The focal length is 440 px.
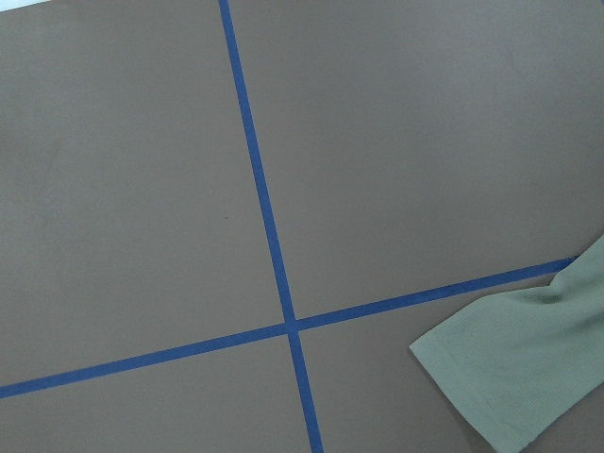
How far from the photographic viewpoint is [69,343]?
1.301 ft

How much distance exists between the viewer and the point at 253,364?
38.9 cm

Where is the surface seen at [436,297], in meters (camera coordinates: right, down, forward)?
(0.121, 0.062, 0.398)

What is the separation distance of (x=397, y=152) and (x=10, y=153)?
0.385 metres

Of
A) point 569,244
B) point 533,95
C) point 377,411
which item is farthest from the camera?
point 533,95

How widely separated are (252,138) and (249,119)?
0.021 m

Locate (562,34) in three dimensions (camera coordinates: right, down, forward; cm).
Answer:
(27.0, -20.2, 45.4)

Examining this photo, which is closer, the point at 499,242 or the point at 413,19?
the point at 499,242

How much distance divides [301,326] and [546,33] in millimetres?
391

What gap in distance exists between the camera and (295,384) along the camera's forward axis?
0.385 metres

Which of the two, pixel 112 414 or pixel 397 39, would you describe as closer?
pixel 112 414

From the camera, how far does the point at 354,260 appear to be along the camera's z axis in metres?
0.407

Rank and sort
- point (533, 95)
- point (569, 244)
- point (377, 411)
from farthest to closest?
point (533, 95), point (569, 244), point (377, 411)

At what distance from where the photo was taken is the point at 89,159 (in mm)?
435

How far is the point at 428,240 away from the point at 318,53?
0.729 feet

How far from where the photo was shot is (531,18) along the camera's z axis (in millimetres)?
458

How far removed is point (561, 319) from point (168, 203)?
373 millimetres

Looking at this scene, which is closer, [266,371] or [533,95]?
[266,371]

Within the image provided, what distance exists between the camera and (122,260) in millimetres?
412

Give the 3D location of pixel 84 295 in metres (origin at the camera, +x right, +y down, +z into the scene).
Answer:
(-0.201, 0.062, 0.406)

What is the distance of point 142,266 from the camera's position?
0.410m

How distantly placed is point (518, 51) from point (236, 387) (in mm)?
431

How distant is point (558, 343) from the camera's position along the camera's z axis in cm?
38.4
